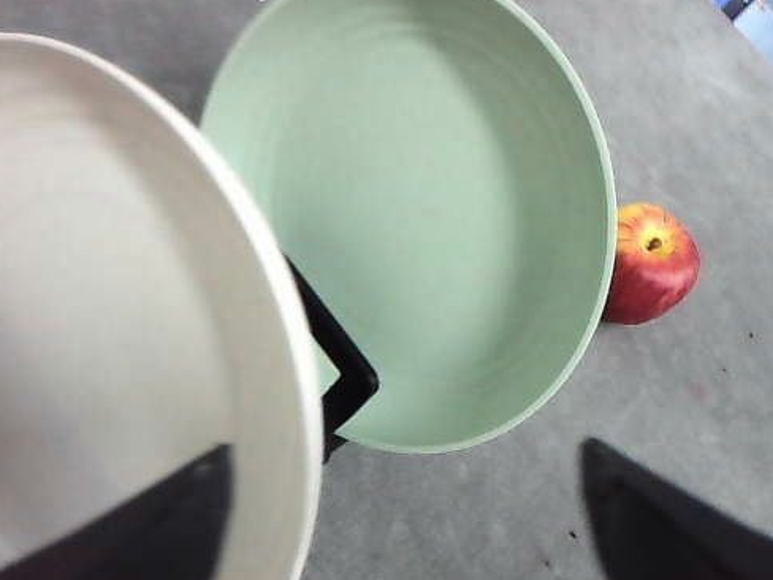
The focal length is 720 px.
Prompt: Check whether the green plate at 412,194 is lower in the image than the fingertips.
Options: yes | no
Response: no

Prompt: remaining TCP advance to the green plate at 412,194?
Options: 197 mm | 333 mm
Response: 197 mm

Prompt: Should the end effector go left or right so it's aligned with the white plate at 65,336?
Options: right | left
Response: left

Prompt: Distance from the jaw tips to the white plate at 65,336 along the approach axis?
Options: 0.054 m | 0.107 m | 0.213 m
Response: 0.107 m

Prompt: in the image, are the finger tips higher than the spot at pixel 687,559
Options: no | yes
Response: yes

